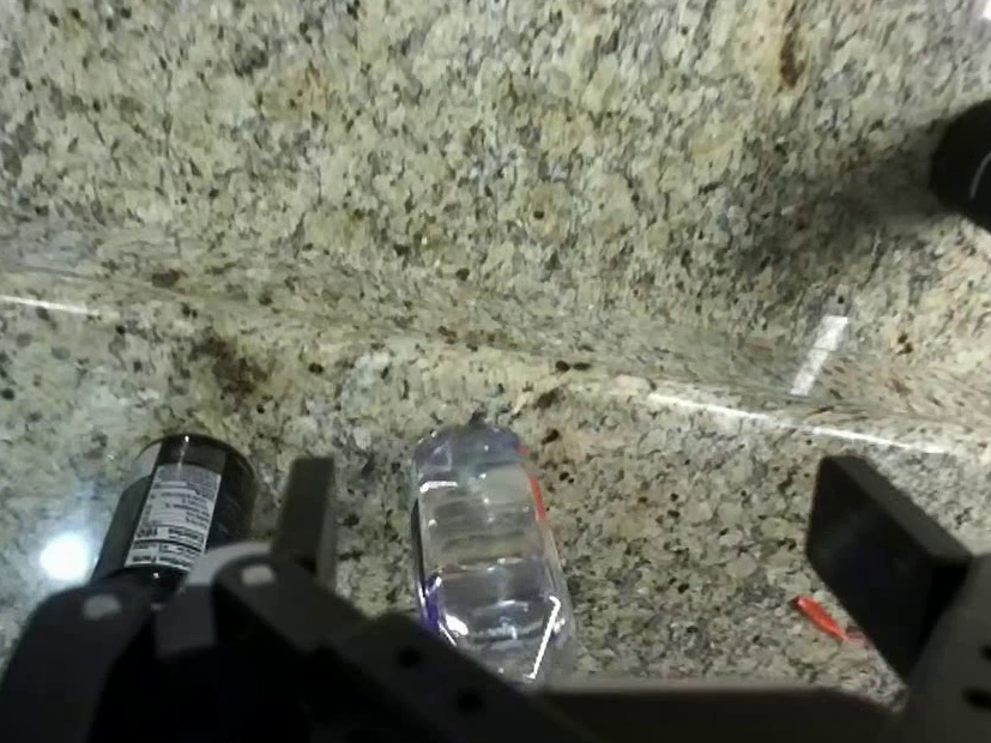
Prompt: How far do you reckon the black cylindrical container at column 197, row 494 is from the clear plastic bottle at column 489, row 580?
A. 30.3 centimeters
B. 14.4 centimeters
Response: B. 14.4 centimeters

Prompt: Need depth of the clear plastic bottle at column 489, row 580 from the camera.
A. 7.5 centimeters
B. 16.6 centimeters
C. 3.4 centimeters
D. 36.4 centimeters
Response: D. 36.4 centimeters

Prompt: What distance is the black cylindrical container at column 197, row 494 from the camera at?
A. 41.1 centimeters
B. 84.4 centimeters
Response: A. 41.1 centimeters

